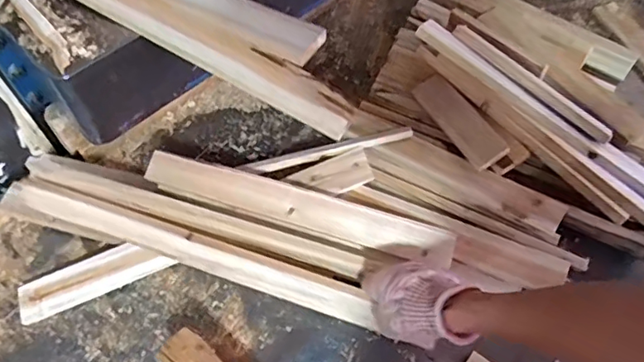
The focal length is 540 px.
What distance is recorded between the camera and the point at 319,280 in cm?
64.4

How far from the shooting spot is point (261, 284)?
0.675 m

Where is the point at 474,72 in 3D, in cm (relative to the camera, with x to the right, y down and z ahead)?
(21.0, -14.9, 74.7)

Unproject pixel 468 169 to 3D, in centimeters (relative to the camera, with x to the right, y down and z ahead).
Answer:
(19.7, -1.6, 73.2)

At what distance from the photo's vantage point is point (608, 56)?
0.878m

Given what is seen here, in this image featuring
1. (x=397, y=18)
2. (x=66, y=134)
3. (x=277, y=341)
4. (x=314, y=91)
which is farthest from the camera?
(x=397, y=18)

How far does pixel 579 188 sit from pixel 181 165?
0.515 meters

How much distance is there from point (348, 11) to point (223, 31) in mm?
457

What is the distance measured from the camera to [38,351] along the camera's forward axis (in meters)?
0.677

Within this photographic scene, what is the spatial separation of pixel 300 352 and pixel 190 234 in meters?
0.199

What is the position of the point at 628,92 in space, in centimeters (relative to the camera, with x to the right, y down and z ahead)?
(47.5, -13.8, 84.4)

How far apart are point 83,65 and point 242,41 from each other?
0.177 m

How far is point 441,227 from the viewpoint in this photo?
27.47 inches

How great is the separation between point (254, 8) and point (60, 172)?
1.080ft

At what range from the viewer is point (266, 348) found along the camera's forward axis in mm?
669

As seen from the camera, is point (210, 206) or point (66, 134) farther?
point (66, 134)

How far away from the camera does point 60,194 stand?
0.695 metres

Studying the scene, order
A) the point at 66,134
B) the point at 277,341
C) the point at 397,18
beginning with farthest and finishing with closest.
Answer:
the point at 397,18, the point at 66,134, the point at 277,341

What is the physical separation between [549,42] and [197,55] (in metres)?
0.582

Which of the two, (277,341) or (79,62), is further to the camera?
(277,341)

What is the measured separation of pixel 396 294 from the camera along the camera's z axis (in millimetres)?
561

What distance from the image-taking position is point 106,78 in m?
0.623

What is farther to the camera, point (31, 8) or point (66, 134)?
point (66, 134)
